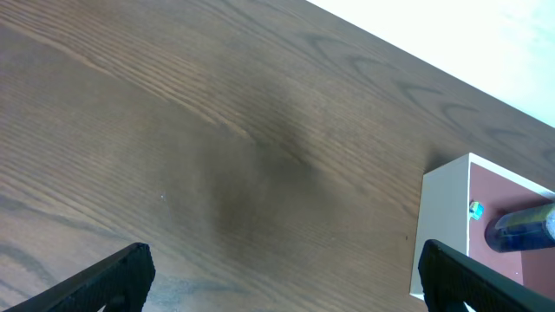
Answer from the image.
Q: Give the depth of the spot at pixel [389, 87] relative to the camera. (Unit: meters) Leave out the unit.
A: 0.523
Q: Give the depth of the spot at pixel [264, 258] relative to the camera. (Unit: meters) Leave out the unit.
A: 0.347
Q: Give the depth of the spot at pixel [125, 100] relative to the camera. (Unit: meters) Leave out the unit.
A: 0.382
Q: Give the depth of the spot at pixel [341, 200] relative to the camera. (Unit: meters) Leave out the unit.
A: 0.405
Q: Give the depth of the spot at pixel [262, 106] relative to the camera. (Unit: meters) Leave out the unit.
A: 0.436
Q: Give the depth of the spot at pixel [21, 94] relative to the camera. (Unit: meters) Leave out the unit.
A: 0.349
